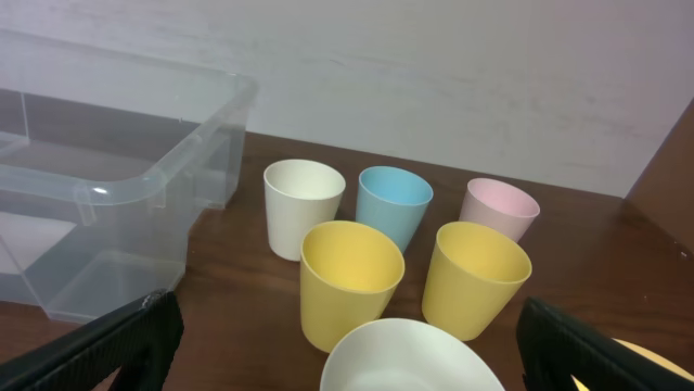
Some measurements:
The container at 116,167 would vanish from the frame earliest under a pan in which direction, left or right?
right
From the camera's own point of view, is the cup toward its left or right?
right
